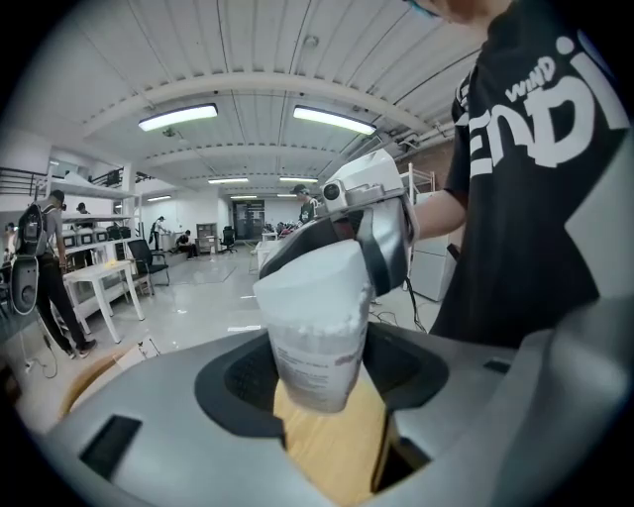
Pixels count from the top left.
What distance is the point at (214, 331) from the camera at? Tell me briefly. About 1.31 m.
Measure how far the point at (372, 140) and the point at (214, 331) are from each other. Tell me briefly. About 3.76 m.
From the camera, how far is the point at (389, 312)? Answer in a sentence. Its depth is about 1.76 m.
